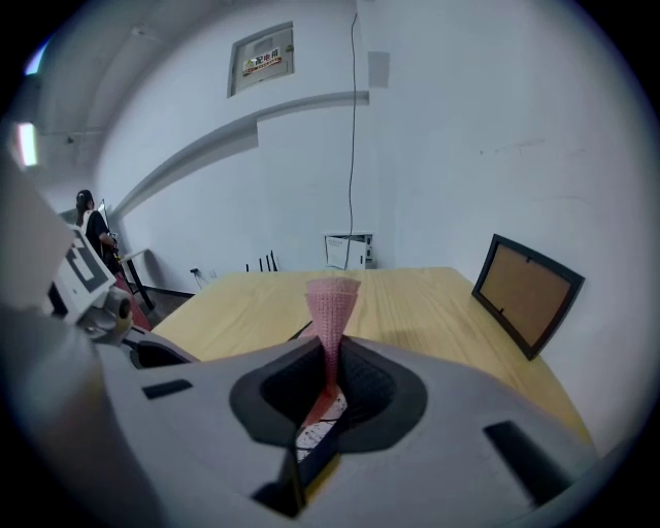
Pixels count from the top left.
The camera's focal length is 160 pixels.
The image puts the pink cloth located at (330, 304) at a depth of 9.9 cm.
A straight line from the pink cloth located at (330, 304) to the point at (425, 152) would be 53.3 cm long.
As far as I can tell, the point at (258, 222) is 107.2 cm from the camera.
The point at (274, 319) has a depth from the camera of 22.5 cm.
